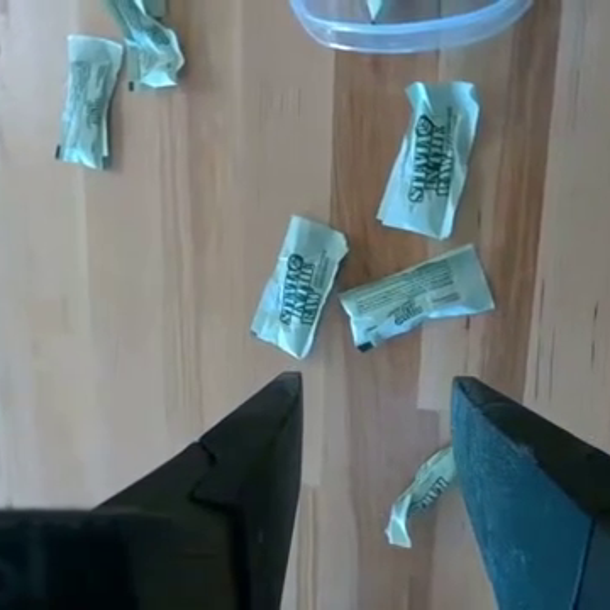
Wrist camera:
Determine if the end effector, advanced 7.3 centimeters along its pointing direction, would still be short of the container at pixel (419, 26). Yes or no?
Yes.
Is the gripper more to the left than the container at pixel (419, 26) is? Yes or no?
Yes.
